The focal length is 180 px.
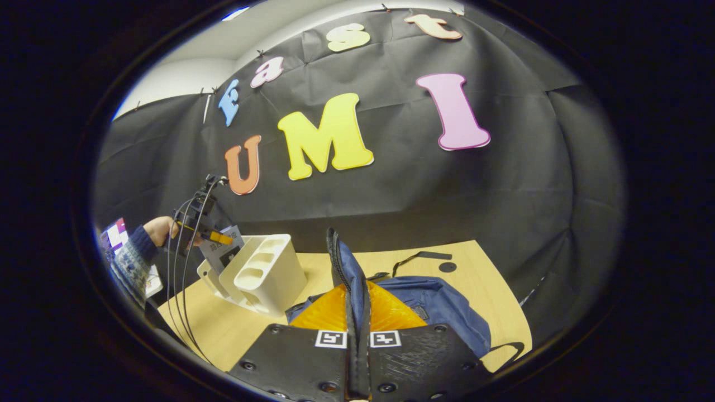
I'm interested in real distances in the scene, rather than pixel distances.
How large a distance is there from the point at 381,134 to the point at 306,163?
29.7 centimetres

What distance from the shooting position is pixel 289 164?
668 mm

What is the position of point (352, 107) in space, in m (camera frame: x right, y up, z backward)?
(-0.004, 0.408, -0.501)

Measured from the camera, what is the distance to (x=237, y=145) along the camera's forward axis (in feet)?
2.49

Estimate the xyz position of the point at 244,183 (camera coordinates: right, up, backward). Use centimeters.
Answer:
(-55.3, 19.6, -79.4)

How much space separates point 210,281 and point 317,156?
640 millimetres

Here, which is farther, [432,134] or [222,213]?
[222,213]

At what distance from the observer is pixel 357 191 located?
23.17 inches

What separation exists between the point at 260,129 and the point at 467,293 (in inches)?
40.60

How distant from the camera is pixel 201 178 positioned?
0.94 metres

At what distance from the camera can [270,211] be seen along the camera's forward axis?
0.77 metres

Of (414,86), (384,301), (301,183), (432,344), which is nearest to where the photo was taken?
(432,344)

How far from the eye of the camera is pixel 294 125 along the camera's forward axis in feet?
1.98

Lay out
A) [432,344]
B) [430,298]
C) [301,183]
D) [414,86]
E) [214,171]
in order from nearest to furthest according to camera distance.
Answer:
1. [432,344]
2. [430,298]
3. [414,86]
4. [301,183]
5. [214,171]

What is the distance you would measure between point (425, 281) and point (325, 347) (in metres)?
0.38

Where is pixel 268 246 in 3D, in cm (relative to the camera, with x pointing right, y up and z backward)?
(-24.5, -9.5, -48.4)

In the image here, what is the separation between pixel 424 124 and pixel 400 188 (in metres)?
0.23

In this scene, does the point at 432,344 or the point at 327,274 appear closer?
the point at 432,344

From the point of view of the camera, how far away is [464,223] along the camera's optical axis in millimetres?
525

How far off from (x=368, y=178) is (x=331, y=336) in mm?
537

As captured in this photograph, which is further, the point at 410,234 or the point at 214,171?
the point at 214,171

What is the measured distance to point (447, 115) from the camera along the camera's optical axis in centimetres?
38.4

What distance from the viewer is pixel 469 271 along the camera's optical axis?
42.5 centimetres
